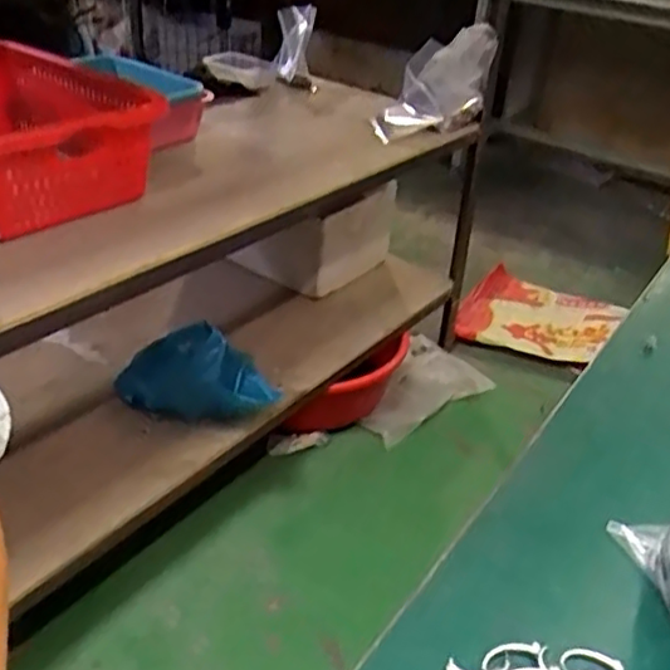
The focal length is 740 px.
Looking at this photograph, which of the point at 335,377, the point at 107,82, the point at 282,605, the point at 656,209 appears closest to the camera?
the point at 107,82

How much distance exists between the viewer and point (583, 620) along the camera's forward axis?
0.38 m

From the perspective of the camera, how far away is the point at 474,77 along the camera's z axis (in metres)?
1.38

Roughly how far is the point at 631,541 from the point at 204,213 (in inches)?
32.78

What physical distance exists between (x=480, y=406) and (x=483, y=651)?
4.074ft

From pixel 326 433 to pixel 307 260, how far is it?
0.36m

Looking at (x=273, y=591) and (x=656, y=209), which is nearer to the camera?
(x=273, y=591)

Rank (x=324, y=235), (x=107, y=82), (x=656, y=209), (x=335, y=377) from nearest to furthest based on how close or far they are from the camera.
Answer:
(x=107, y=82)
(x=335, y=377)
(x=324, y=235)
(x=656, y=209)

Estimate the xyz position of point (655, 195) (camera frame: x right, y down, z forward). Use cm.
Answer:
(94.1, -41.0, 218.2)

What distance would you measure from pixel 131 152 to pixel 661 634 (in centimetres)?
99.8

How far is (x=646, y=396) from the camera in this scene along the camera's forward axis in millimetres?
538

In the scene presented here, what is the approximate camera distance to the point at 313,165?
1261 millimetres

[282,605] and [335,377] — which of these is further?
[335,377]

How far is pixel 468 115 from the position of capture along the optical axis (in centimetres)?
135.2

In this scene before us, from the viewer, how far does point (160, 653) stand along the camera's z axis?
110.1cm

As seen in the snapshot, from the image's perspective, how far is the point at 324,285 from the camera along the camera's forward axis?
1558 mm

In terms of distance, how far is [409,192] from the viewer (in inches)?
93.96

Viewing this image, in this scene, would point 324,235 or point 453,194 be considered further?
point 453,194

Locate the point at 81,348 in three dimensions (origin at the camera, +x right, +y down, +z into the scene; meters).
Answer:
(-0.486, 0.026, 1.418)

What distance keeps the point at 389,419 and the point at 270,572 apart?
407 mm

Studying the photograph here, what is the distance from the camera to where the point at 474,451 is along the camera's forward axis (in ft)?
4.91

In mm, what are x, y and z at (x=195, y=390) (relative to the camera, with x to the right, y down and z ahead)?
(-229, 91, 1220)

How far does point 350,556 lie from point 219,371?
428 mm
